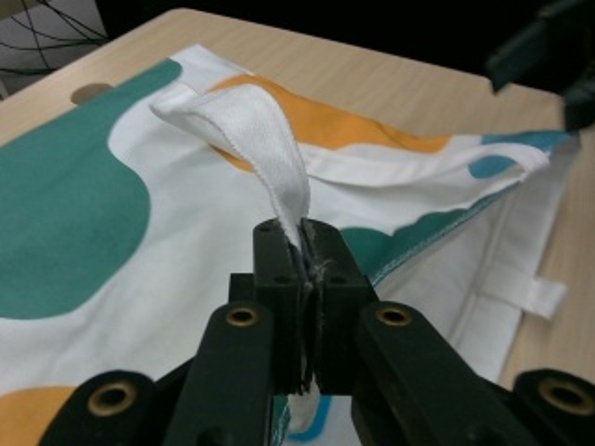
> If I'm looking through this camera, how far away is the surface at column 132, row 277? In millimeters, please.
approximately 252 mm
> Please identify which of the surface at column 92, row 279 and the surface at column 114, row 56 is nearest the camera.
the surface at column 92, row 279
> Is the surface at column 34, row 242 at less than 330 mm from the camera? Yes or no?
yes
